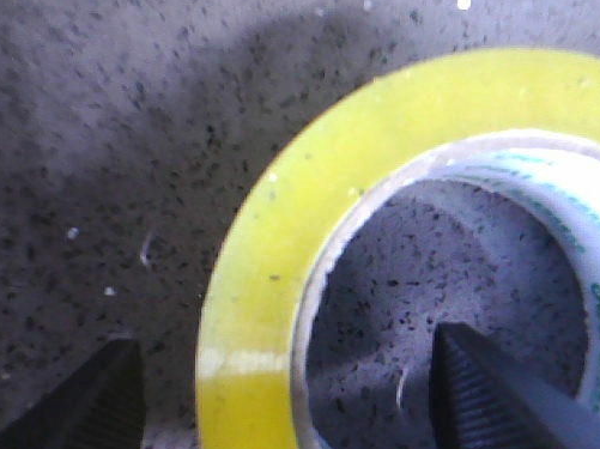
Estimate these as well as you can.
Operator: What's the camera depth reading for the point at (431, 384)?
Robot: 4.5 in
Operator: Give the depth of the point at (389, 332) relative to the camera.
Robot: 5.6 in
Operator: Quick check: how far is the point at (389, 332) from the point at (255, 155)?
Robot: 2.1 in
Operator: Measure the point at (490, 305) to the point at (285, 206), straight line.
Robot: 2.8 in
